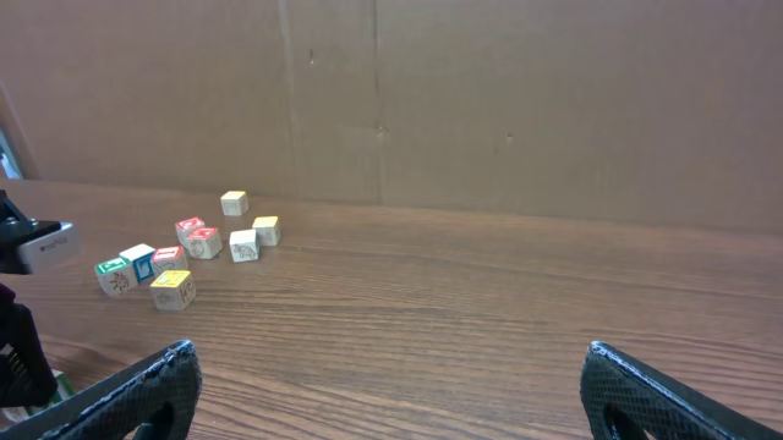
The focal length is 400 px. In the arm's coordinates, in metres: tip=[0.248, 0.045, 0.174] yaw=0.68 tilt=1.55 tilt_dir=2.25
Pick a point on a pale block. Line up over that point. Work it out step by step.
Pale block: pixel (173, 289)
Going straight down, the gripper lands: below the picture
Gap right in the picture ≈ -0.223 m
Gap up in the picture ≈ 0.259 m
Picture right, in the arm's axes = (cos(yaw), sin(yaw)) = (cos(0.68), sin(0.68)) = (0.778, 0.629)
Picture up, in the arm's axes = (-sin(yaw), cos(yaw)) = (-0.629, 0.778)
Move = gap right × picture right + gap up × picture up = -0.223 × (0.778, 0.629) + 0.259 × (-0.629, 0.778) = (-0.336, 0.061) m
Goal = tip + move = (0.248, 0.045) + (-0.336, 0.061) = (-0.088, 0.106) m
Distance to move = √((-0.336)² + 0.061²) = 0.341 m
Already lined up (within 0.02 m)? 0.341 ≥ 0.02, so no
